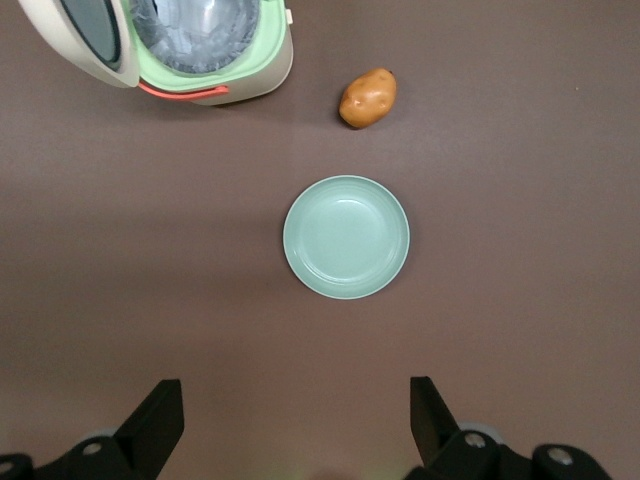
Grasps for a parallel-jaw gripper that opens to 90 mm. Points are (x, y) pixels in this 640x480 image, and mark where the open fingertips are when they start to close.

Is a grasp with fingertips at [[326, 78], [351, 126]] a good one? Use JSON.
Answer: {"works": false, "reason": "slips"}

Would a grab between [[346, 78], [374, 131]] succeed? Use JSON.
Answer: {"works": true}

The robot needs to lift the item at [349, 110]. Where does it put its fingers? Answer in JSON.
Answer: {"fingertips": [[352, 75], [382, 125]]}

